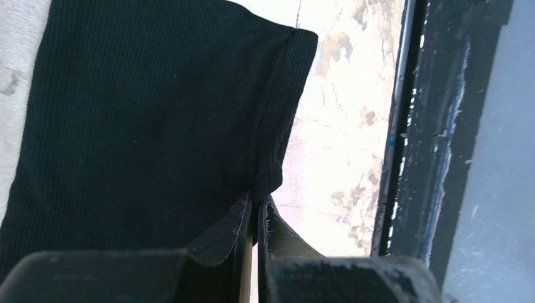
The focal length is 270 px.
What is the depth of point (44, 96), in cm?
12.7
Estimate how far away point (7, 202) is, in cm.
13.1
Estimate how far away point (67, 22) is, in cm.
12.5
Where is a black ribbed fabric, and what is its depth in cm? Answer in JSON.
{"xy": [170, 77], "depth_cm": 14.9}
